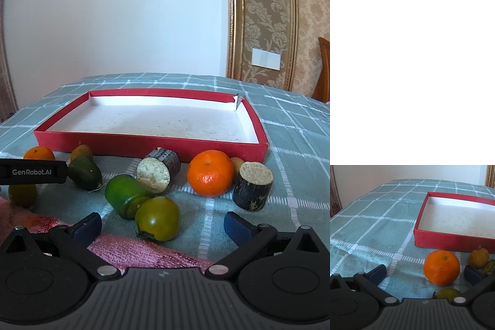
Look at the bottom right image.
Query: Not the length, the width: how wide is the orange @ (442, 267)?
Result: Looks like 42 mm.
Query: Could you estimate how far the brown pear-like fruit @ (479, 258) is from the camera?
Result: Its depth is about 144 mm.
